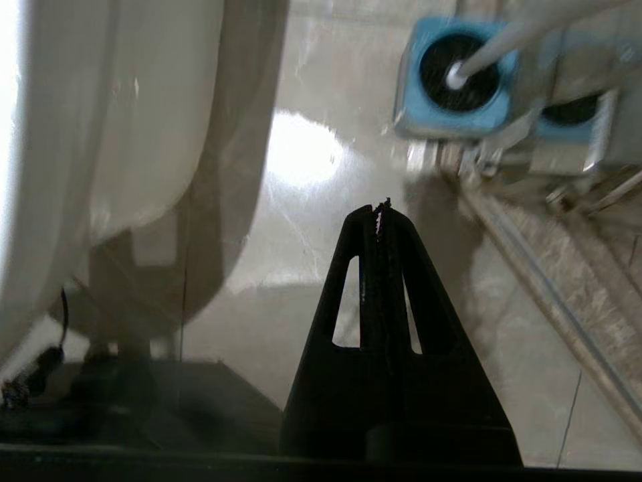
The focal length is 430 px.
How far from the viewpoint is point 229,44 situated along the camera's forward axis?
57.6cm

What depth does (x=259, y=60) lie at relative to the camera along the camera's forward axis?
1.891 ft

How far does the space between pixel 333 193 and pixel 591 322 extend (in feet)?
1.271

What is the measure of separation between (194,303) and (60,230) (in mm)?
371

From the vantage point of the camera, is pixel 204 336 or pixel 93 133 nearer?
pixel 93 133

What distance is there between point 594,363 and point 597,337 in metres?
0.039

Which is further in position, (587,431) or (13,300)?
(587,431)

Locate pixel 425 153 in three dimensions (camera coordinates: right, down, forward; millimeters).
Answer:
(144, -121, 584)

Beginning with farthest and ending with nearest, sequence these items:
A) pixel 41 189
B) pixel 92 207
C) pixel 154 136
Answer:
pixel 154 136
pixel 92 207
pixel 41 189

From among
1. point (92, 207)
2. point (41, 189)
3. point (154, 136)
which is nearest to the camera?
point (41, 189)

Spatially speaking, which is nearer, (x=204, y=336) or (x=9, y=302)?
(x=9, y=302)

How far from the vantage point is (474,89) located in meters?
0.412

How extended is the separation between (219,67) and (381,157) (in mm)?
251

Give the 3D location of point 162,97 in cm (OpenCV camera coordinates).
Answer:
(-17.1, -15.5, 46.4)

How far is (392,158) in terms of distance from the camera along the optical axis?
58.9cm

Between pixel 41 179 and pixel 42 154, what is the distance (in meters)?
0.014

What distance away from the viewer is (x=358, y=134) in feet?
1.921

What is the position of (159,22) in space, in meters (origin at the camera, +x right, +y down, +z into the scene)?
(-0.154, -0.209, 0.410)

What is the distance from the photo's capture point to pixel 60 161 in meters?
0.257

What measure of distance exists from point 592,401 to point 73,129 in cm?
72.0

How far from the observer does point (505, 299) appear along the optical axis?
603 mm

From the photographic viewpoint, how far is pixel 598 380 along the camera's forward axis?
0.577m

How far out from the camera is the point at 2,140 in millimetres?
220
